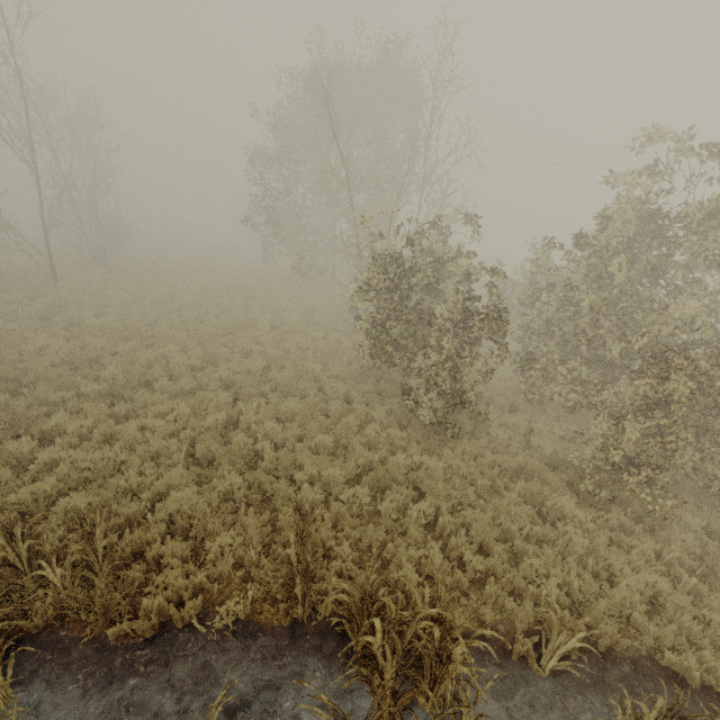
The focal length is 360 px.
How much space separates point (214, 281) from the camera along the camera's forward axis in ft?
72.5

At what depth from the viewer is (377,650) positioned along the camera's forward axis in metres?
3.87

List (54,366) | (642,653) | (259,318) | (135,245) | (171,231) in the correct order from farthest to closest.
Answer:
(171,231) > (135,245) > (259,318) > (54,366) > (642,653)

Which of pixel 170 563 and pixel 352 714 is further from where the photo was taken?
pixel 170 563

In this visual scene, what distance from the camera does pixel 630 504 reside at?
7043 mm

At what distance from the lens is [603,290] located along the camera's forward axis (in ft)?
29.9

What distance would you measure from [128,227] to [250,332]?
51.8 ft

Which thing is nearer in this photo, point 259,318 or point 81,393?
point 81,393

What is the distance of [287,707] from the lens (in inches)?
165

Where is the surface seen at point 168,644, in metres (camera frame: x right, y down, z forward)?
(-2.45, 3.63, 4.60)

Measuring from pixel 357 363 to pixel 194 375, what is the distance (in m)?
5.28

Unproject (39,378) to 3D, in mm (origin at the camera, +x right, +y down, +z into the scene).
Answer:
(-8696, 504, 9781)

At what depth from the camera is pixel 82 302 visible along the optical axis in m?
16.8

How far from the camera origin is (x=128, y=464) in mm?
7062

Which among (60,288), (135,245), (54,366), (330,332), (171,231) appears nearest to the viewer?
(54,366)

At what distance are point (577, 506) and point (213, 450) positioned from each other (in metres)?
7.39

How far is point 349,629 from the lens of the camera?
4496 mm

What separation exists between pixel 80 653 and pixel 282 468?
378 centimetres

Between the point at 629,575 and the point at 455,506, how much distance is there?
2807mm

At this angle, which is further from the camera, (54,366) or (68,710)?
(54,366)

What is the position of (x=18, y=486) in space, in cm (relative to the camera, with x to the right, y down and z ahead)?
(-615, 228, 649)

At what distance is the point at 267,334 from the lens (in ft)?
45.3
